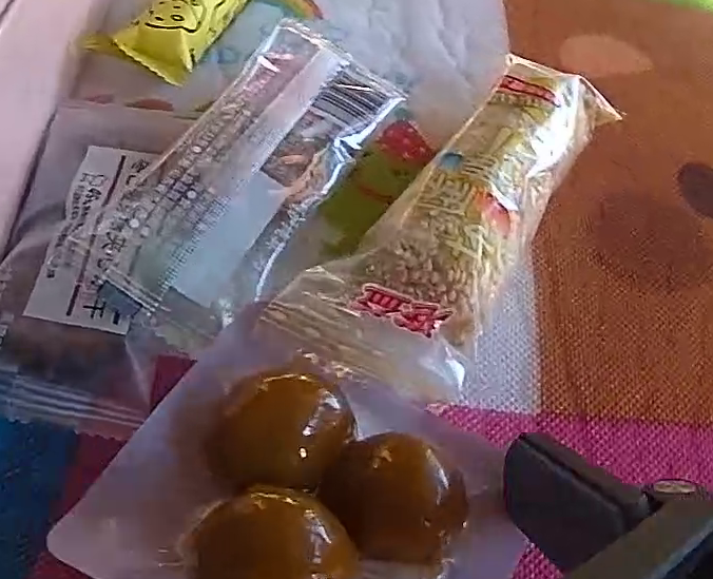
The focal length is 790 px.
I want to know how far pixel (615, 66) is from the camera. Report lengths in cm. around 26.2cm
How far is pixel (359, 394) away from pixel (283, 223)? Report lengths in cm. around 5.1cm
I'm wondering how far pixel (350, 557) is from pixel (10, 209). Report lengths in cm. around 11.6cm
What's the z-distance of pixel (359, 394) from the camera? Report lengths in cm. around 15.8cm
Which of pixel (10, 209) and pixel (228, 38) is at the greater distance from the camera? pixel (228, 38)
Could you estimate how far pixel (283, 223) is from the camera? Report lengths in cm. around 18.8cm
